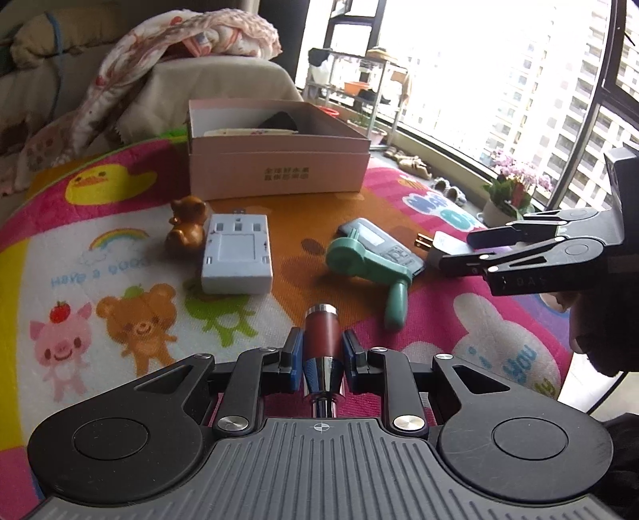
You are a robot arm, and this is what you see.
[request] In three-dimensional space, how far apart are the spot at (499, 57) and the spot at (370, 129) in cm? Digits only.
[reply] 129.5
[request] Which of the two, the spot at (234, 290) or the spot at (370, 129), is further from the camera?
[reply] spot at (370, 129)
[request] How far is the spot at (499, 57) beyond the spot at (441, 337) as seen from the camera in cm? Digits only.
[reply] 141.4
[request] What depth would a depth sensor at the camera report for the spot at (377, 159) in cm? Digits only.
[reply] 46.1
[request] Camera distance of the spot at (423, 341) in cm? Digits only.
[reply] 19.6
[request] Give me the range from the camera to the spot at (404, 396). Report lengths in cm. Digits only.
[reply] 7.2
